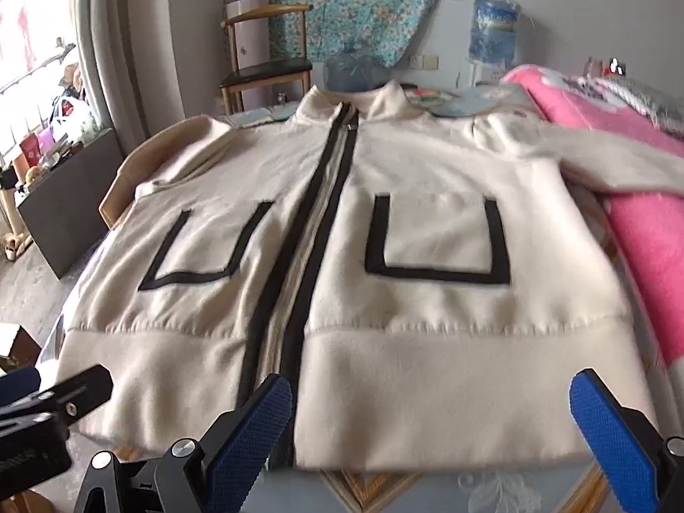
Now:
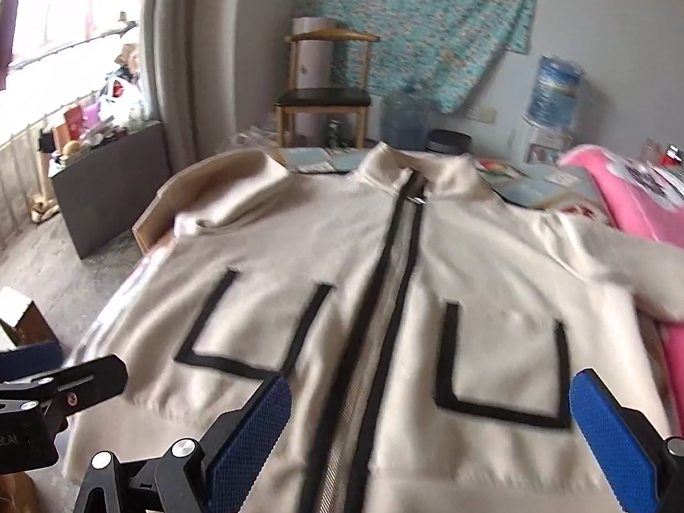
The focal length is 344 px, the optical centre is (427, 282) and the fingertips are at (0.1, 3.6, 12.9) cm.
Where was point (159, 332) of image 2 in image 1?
[125, 274]
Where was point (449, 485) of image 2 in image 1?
[379, 335]
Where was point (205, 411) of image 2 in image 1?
[162, 315]
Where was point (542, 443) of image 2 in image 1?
[478, 295]
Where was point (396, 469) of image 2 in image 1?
[326, 326]
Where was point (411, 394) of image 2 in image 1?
[341, 265]
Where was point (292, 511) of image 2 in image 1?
[236, 382]
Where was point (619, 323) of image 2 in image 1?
[550, 190]
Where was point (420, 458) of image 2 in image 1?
[348, 313]
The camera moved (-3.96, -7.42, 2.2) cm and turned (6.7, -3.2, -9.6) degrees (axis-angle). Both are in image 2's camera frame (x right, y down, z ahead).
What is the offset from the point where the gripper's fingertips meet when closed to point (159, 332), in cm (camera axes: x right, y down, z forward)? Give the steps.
Same point in image 1: (125, 274)
Lens distortion: too large to triangulate
Estimated depth ≈ 23.9 cm
Right of the camera ≈ -24.3 cm
Down from the camera ≈ 4.6 cm
Offset = (right, down, depth) − fingertips = (-24.3, 4.6, 23.9) − (0.1, 3.6, 12.9) = (-24.4, 1.0, 11.0) cm
Between the fingers? no
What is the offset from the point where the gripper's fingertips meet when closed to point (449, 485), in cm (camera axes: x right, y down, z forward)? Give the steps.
Same point in image 1: (379, 335)
Lens distortion: too large to triangulate
Estimated depth ≈ 18.8 cm
Right of the camera ≈ 1.4 cm
Down from the camera ≈ 12.8 cm
Offset = (right, down, depth) − fingertips = (1.4, 12.8, 18.8) − (0.1, 3.6, 12.9) = (1.3, 9.2, 5.9) cm
Between the fingers? no
